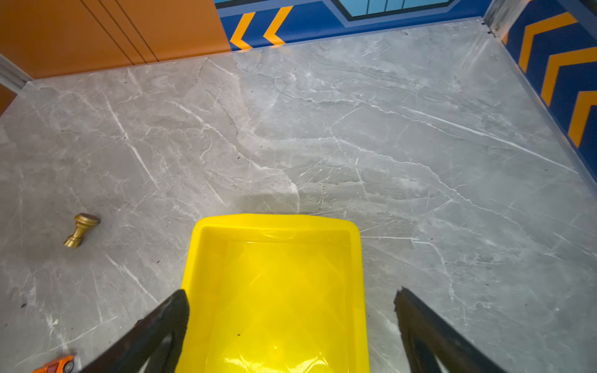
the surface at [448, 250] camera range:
257 mm
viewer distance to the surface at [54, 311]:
292 mm
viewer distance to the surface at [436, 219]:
274 mm
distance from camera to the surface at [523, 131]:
308 mm
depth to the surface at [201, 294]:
228 mm
